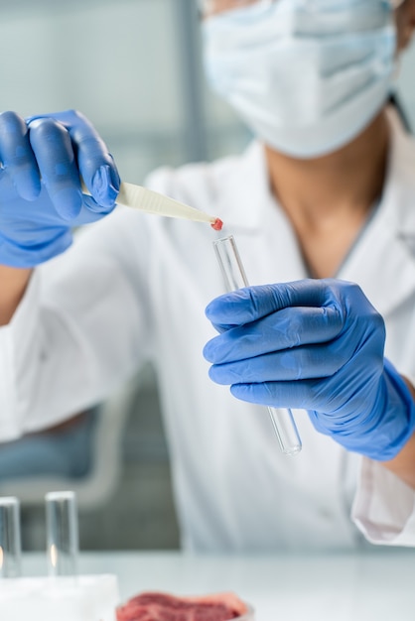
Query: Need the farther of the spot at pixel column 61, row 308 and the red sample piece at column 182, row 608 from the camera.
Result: The spot at pixel column 61, row 308.
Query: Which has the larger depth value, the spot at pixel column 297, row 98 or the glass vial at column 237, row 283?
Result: The spot at pixel column 297, row 98.
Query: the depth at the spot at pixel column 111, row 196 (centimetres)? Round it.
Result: 84 cm.
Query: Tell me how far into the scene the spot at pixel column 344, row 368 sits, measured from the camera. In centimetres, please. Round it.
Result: 85 cm.
